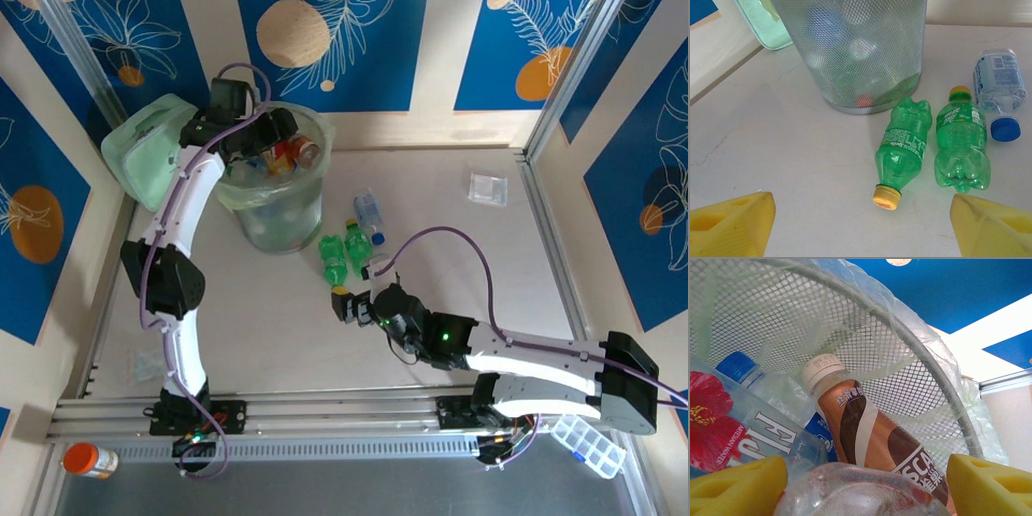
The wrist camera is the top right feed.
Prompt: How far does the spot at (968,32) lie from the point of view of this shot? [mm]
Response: Close to 487 mm.

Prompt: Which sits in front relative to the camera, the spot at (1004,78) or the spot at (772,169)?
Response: The spot at (1004,78) is closest.

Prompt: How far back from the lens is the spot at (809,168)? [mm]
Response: Depth: 334 mm.

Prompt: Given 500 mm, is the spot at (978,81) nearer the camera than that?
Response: Yes

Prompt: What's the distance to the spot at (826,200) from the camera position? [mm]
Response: I'd say 293 mm.

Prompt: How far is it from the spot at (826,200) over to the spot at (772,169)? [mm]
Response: Straight line: 119 mm.

